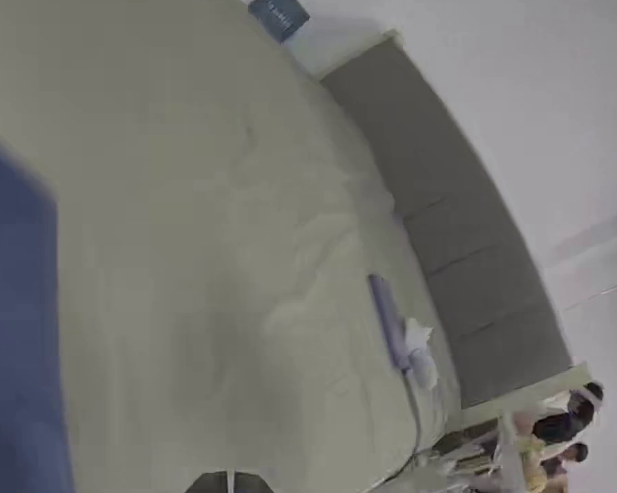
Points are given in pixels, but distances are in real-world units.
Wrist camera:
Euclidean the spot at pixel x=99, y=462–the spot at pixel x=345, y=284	414mm
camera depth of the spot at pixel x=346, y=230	623mm
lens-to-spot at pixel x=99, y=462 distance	129mm
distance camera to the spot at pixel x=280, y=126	576mm
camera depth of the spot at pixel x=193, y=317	226mm
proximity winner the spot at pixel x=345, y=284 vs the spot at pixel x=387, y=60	the spot at pixel x=345, y=284
